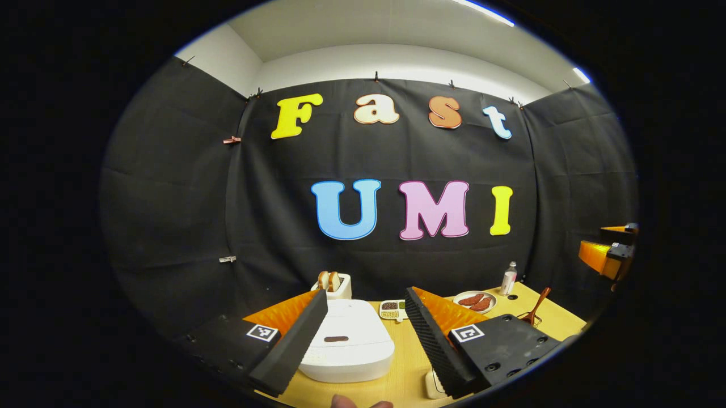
Question: Has the spot at pixel x=282, y=196 got more than 50 centimeters of space between it and the camera?
A) No
B) Yes
Answer: B) Yes

Question: Can you tell how far the spot at pixel x=412, y=126 is from the camera?
A) 47.4 centimeters
B) 248.2 centimeters
C) 142.9 centimeters
D) 82.3 centimeters
Answer: D) 82.3 centimeters

Question: Using depth, how far is the spot at pixel x=209, y=213 from the spot at pixel x=387, y=211?
A) 148.6 centimeters
B) 89.3 centimeters
C) 53.6 centimeters
Answer: B) 89.3 centimeters

Question: Say whether the spot at pixel x=277, y=273 sits closer to the lens than the spot at pixel x=209, y=213 does.
A) No
B) Yes
Answer: A) No

Question: The spot at pixel x=403, y=130 is how far from the camera?
A) 130.0 centimeters
B) 83.5 centimeters
Answer: B) 83.5 centimeters

Question: Taking 60 centimeters as the threshold, is the spot at pixel x=387, y=211 beyond it from the camera?
A) Yes
B) No
Answer: A) Yes

Question: How far does the camera sit from the spot at pixel x=422, y=267?
A) 38.8 centimeters
B) 80.2 centimeters
Answer: B) 80.2 centimeters

